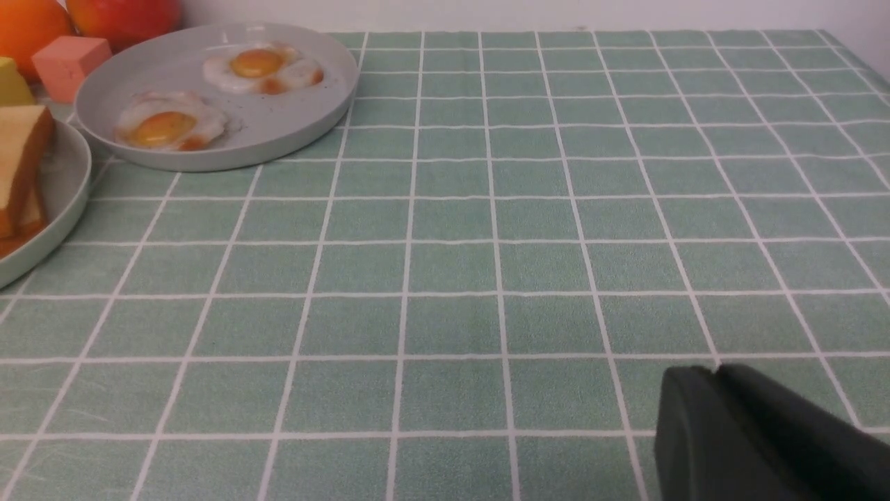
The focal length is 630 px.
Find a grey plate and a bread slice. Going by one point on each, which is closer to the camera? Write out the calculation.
Grey plate: at (282, 120), depth ≈ 42.9 cm
Bread slice: at (26, 120), depth ≈ 36.9 cm
Depths: 36.9 < 42.9
Closer: bread slice
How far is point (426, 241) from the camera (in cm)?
34.4
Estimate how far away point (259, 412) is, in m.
0.27
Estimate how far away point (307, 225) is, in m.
0.35
